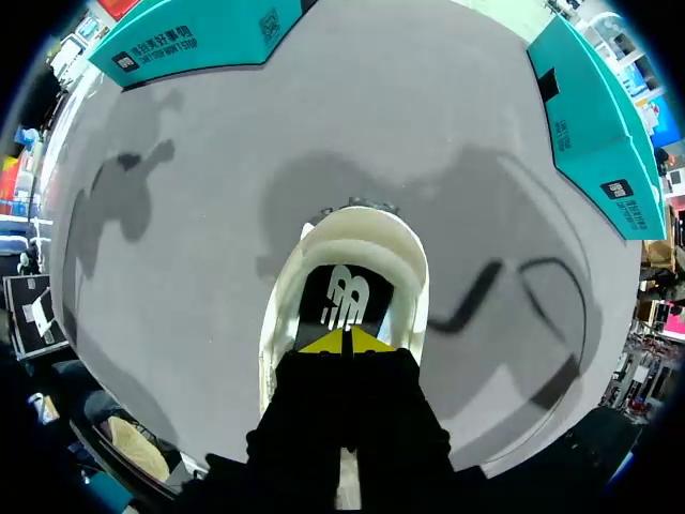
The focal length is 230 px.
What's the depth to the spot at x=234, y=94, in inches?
Roughly 7.6 in
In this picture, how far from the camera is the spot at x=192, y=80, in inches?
Roughly 7.6 in
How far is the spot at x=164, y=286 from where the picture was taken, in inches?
Roughly 7.4 in
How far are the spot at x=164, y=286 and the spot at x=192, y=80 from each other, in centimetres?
Roughly 27.3 cm
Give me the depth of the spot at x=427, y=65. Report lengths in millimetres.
Roughly 199 mm
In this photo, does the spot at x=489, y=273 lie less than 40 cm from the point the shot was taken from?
Yes
